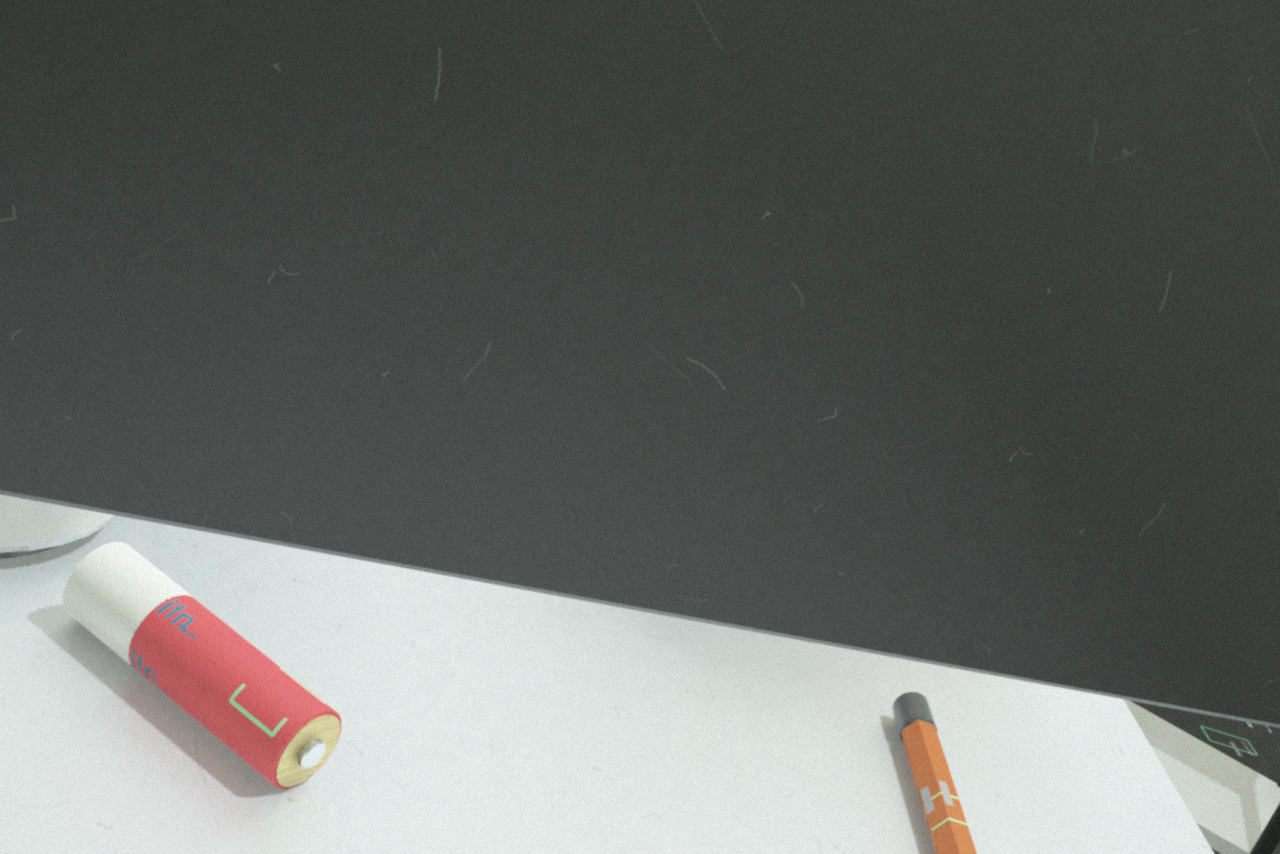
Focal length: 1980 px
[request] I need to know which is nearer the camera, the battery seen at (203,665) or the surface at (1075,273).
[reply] surface at (1075,273)
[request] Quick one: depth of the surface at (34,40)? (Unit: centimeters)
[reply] 16.6
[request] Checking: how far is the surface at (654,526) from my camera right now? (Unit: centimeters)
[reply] 20.8
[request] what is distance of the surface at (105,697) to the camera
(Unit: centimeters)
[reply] 30.5
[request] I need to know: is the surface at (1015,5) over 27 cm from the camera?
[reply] no
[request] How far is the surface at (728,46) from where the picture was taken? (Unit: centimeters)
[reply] 18.5
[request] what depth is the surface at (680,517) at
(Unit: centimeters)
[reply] 20.9
